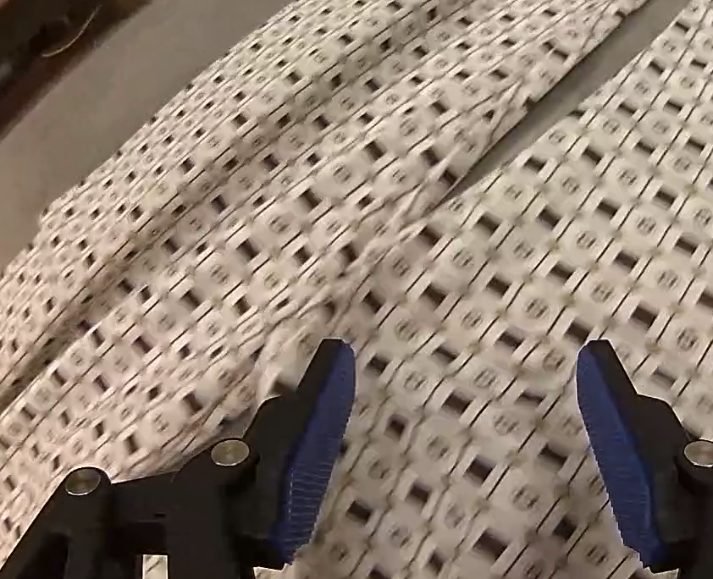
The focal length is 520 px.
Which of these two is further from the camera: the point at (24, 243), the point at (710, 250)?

the point at (24, 243)

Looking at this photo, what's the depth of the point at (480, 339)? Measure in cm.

19.2 centimetres

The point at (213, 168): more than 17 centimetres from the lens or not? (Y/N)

Y

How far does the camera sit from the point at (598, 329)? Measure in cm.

17.7 centimetres

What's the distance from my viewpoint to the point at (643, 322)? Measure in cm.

17.0 centimetres

